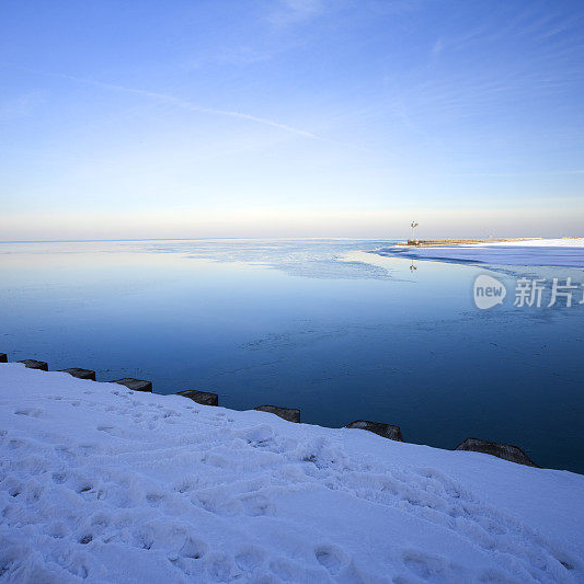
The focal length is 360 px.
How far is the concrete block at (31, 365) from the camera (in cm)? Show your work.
Edge pixels: (18, 361), (48, 367)
Actual size ≈ 44.1 cm
Size in pixels = √((48 − 18)² + (367 − 361)²) = 31 px
Distance from the camera = focal length × actual size ÷ size in pixels = 360 × 44.1 ÷ 31 = 512.1 cm
